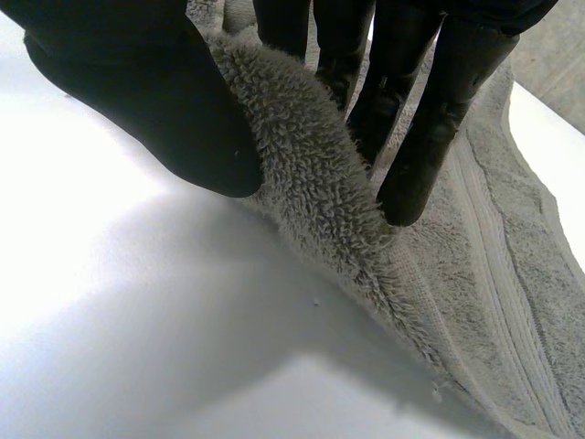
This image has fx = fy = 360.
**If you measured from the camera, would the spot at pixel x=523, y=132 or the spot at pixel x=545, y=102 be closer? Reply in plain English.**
That would be the spot at pixel x=523, y=132.

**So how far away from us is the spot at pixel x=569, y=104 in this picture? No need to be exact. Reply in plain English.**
I'd estimate 56 centimetres.

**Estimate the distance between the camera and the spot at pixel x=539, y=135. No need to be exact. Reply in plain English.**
That's 49 centimetres.

